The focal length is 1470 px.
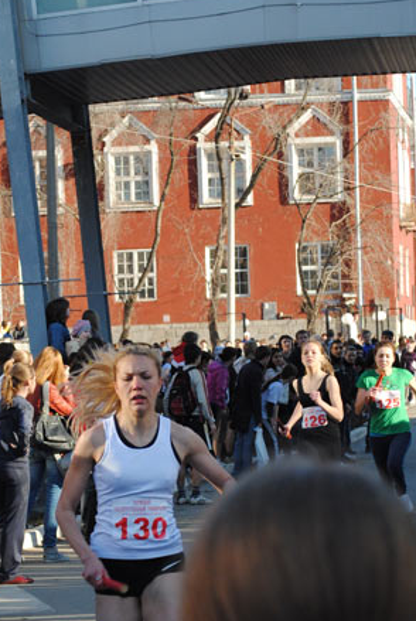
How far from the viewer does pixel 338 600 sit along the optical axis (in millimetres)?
1549

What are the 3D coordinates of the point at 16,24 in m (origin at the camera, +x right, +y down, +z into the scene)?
(-2.61, -3.88, 20.21)

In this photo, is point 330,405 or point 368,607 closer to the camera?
point 368,607

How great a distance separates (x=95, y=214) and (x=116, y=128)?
129ft

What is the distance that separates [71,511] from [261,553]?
196 inches

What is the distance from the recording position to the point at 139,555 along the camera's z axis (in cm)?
634

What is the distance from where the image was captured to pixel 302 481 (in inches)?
65.7

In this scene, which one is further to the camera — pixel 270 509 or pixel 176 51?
pixel 176 51

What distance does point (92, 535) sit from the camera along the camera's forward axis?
257 inches

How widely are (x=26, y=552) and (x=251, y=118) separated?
50441 mm

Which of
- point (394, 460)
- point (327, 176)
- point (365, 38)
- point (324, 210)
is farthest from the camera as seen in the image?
point (324, 210)

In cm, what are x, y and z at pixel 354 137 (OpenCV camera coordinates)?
(633, -746, 6474)

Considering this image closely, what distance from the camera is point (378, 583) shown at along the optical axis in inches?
61.4

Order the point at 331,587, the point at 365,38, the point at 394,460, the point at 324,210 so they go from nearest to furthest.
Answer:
the point at 331,587
the point at 394,460
the point at 365,38
the point at 324,210

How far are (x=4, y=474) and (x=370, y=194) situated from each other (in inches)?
2135

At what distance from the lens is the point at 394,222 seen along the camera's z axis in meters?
67.3

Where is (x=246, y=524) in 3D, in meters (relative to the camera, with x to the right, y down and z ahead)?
(0.04, 0.24, 1.62)

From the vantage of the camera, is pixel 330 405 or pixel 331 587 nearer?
pixel 331 587

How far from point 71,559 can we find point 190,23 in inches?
330

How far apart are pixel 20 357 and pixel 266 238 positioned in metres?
54.4

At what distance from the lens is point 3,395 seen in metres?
13.0

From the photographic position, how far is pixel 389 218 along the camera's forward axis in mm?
66455

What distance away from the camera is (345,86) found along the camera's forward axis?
212 ft
